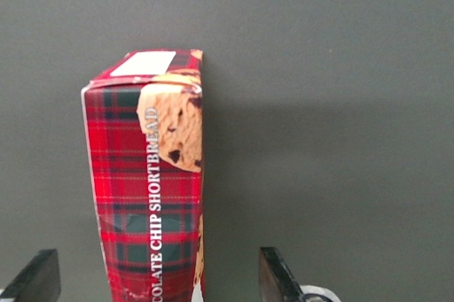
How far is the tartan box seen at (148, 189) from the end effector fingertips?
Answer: 5.2cm from the fingertips.
